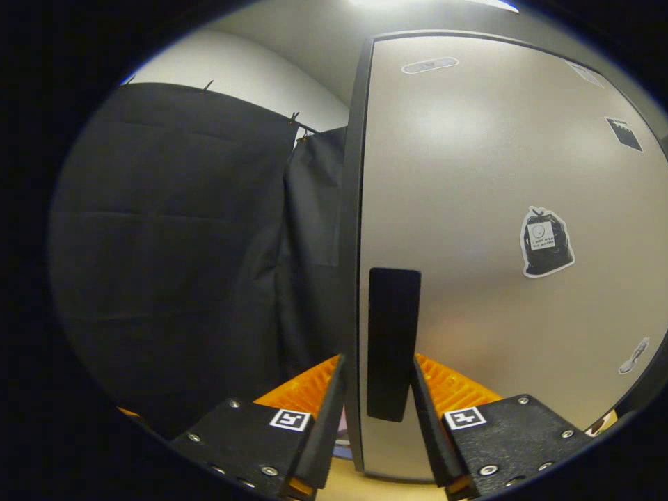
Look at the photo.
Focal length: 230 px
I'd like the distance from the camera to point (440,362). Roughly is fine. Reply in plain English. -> The depth is 14 centimetres.
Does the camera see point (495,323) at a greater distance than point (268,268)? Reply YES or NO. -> NO.
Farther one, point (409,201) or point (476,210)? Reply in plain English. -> Point (409,201) is deeper.
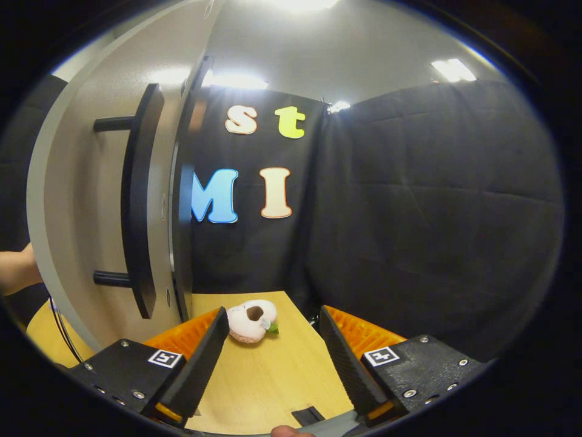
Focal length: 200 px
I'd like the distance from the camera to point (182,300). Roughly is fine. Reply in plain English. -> The depth is 35 centimetres.
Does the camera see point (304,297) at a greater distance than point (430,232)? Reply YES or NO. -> YES.
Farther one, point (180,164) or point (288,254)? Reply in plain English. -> Point (288,254) is deeper.
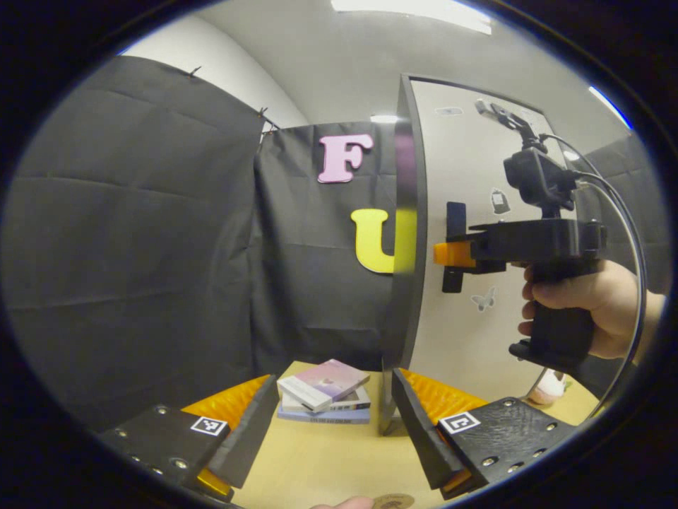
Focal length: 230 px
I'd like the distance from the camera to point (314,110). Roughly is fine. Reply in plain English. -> The depth is 290 centimetres.
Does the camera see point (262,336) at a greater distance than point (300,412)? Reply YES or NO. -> YES.
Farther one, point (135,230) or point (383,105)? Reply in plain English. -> Point (383,105) is deeper.
